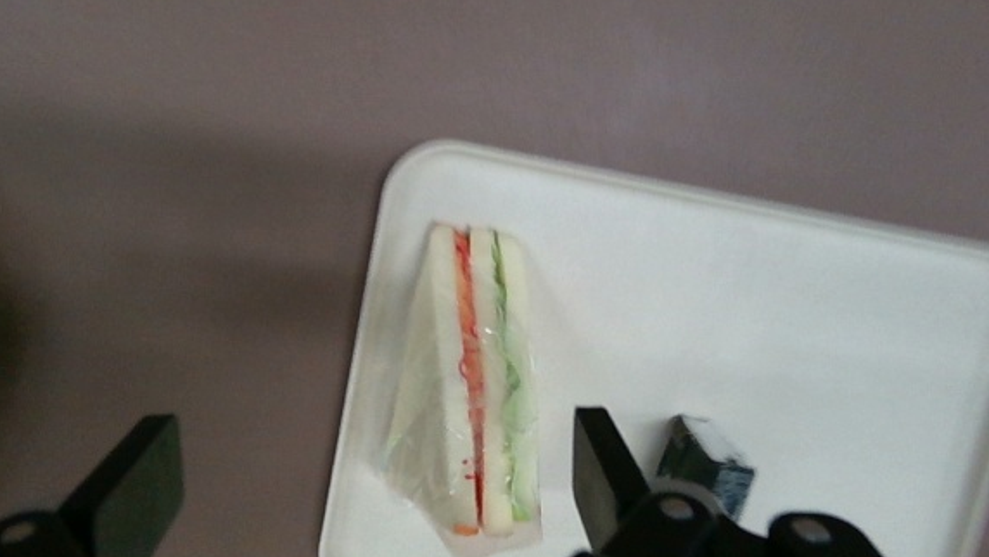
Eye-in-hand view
**What is the real-world size of the sandwich at (460, 447) at its longest?**
Looks like 14.9 cm.

**What's the z-distance of the sandwich at (460, 447) from the camera?**
29.0 cm, roughly.

